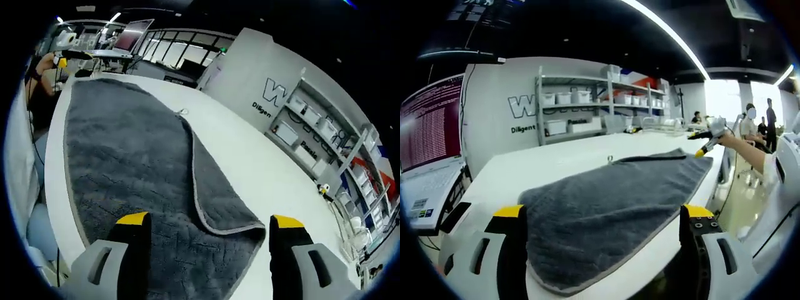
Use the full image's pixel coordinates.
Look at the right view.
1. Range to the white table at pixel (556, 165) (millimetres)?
Around 563 mm.
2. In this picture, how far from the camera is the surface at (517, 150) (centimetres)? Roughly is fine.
Around 234 cm.
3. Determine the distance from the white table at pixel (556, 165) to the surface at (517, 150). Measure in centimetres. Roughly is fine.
Around 235 cm.
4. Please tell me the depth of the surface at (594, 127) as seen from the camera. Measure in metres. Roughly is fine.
Around 2.84 m.
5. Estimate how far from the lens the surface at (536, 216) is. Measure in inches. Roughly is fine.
Around 9 in.
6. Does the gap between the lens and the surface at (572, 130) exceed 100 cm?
Yes.
